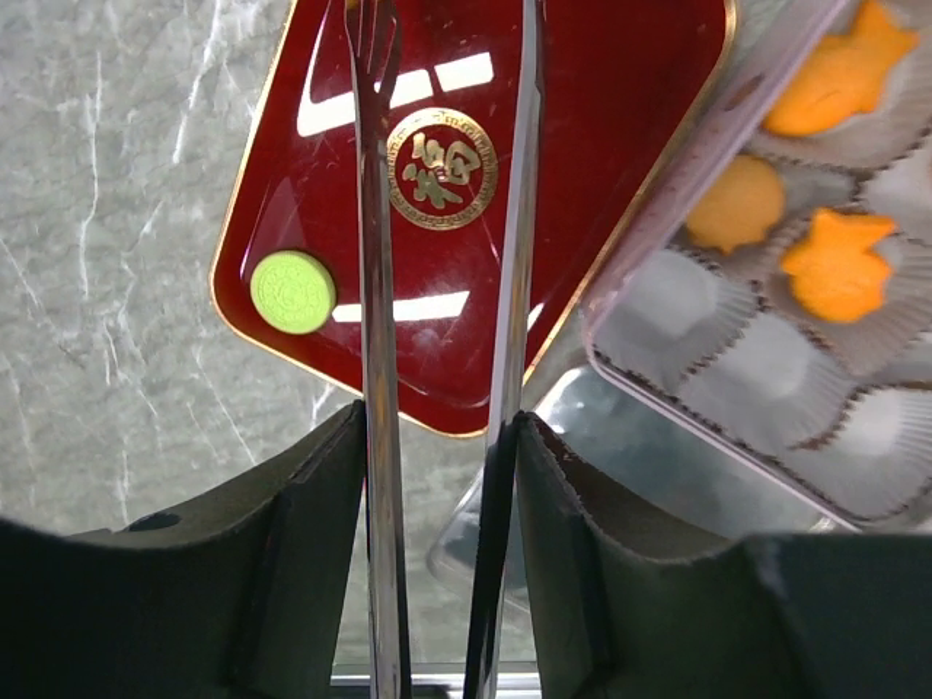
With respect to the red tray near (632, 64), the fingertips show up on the left side of the frame.
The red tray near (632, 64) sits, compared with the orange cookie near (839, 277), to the left in the photo.
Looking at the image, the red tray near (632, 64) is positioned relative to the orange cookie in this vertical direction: up.
